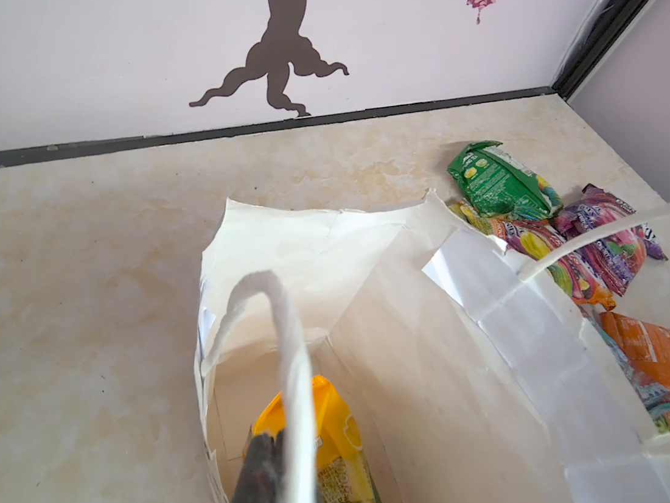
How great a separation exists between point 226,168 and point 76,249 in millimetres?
211

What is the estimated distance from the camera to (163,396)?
0.372 m

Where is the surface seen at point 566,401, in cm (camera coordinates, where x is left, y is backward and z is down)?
(-10.6, -21.6, 6.5)

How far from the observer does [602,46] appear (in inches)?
31.82

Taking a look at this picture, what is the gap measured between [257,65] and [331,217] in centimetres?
42.3

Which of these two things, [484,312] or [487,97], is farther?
[487,97]

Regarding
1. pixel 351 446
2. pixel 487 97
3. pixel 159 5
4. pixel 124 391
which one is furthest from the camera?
pixel 487 97

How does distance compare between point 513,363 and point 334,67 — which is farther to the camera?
point 334,67

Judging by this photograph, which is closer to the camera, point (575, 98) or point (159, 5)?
point (159, 5)

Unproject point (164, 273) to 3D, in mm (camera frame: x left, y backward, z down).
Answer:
(193, -435, 23)

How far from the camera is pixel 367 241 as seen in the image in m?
0.245

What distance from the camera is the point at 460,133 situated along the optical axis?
703 mm

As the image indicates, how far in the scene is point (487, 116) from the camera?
2.451 ft

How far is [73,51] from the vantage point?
42.2 centimetres

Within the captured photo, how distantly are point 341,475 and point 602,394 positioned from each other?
0.168 metres

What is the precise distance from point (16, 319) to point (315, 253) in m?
0.340

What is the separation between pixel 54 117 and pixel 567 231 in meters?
0.699

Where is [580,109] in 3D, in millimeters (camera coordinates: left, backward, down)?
(-475, -889, -265)

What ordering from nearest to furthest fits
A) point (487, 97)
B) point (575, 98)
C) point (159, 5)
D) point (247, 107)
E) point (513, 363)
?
point (513, 363) < point (159, 5) < point (247, 107) < point (487, 97) < point (575, 98)

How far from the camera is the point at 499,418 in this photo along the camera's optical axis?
0.800 ft

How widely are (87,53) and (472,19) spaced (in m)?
0.577

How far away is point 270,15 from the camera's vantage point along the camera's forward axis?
0.511m

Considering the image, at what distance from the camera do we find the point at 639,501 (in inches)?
7.65
